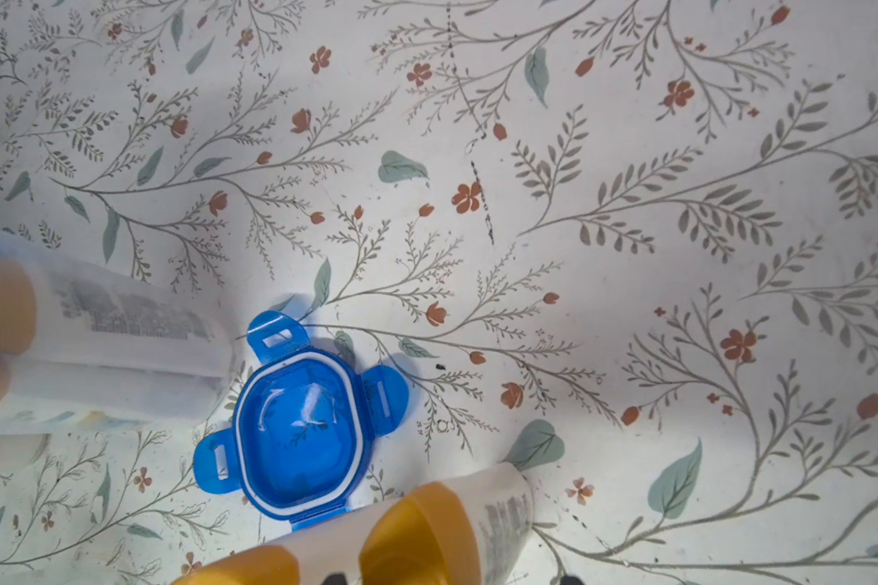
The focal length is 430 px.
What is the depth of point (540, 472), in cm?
20.0
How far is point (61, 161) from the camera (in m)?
0.349
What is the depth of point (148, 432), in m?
0.278
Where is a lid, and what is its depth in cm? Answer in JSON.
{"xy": [312, 410], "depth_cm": 24.1}
